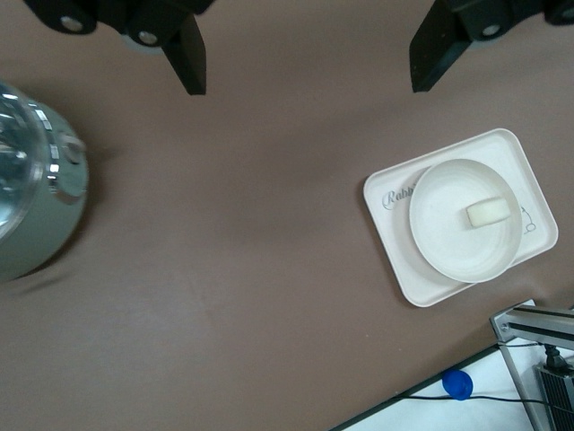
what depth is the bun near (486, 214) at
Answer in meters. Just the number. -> 0.567
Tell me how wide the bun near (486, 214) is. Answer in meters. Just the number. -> 0.040
